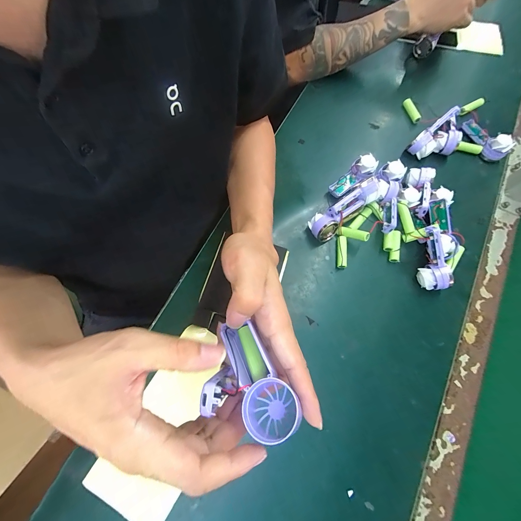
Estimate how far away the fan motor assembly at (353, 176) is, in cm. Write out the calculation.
Edge pixels: (333, 197), (374, 157)
Physical span ≈ 9.8 cm
Span in the image = √((374 − 333)² + (197 − 157)²) = 57 px
Focal length ≈ 250 px
Distance = focal length × physical span ÷ span in the image = 250 × 9.8 ÷ 57 = 43.0 cm
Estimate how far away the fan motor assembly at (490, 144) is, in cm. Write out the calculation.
Edge pixels: (460, 127), (513, 148)
Physical span ≈ 10.6 cm
Span in the image = √((513 − 460)² + (148 − 127)²) = 57 px
Distance = focal length × physical span ÷ span in the image = 250 × 10.6 ÷ 57 = 46.5 cm
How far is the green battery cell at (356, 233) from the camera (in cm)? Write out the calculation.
Edge pixels: (338, 230), (369, 237)
Physical span ≈ 4.9 cm
Span in the image = √((369 − 338)² + (237 − 230)²) = 32 px
Distance = focal length × physical span ÷ span in the image = 250 × 4.9 ÷ 32 = 38.3 cm
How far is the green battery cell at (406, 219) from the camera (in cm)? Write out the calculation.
Edge pixels: (398, 200), (412, 238)
Physical span ≈ 6.3 cm
Span in the image = √((412 − 398)² + (238 − 200)²) = 40 px
Distance = focal length × physical span ÷ span in the image = 250 × 6.3 ÷ 40 = 39.4 cm
